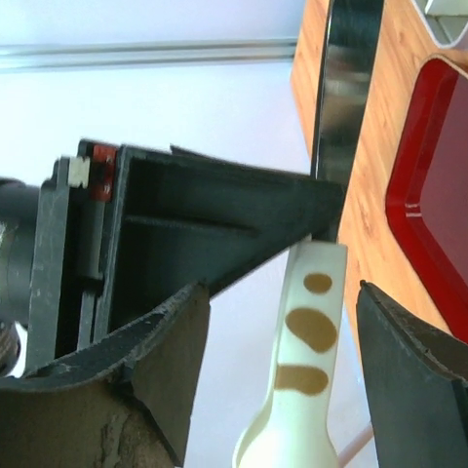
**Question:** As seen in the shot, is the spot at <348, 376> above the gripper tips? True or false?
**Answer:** False.

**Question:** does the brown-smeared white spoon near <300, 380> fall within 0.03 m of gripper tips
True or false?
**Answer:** False.

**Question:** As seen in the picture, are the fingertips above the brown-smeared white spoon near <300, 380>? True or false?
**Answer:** True.

